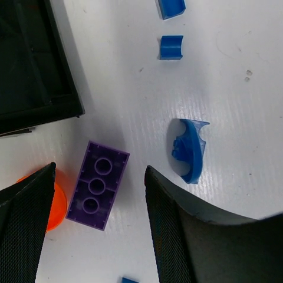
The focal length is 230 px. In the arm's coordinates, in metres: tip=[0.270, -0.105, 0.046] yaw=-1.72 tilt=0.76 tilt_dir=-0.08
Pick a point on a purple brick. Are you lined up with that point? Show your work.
Purple brick: at (96, 185)
Spot straight below the gripper: (102, 162)
Offset right in the image ≈ -0.005 m
Offset up in the image ≈ -0.017 m
Image right, in the arm's axes = (cos(yaw), sin(yaw)) = (cos(-1.72), sin(-1.72)) = (-0.149, -0.989)
Image up, in the arm's axes = (-sin(yaw), cos(yaw)) = (0.989, -0.149)
Move = offset right × image right + offset up × image up = -0.005 × (-0.149, -0.989) + (-0.017) × (0.989, -0.149) = (-0.016, 0.007) m
Target = tip + move = (0.270, -0.105) + (-0.016, 0.007) = (0.254, -0.098) m
Length of the move = √((-0.016)² + 0.007²) = 0.017 m
Lined up (within 0.02 m)? 0.017 < 0.02, so yes
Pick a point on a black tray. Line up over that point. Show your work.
Black tray: at (62, 100)
Spot straight below the gripper: (102, 162)
Offset right in the image ≈ -0.024 m
Offset up in the image ≈ 0.045 m
Image right, in the arm's axes = (cos(yaw), sin(yaw)) = (cos(-1.72), sin(-1.72)) = (-0.149, -0.989)
Image up, in the arm's axes = (-sin(yaw), cos(yaw)) = (0.989, -0.149)
Move = offset right × image right + offset up × image up = -0.024 × (-0.149, -0.989) + 0.045 × (0.989, -0.149) = (0.048, 0.017) m
Target = tip + move = (0.270, -0.105) + (0.048, 0.017) = (0.318, -0.088) m
Length of the move = √(0.048² + 0.017²) = 0.051 m
Lined up before the move (within 0.02 m)? 0.051 ≥ 0.02, so no
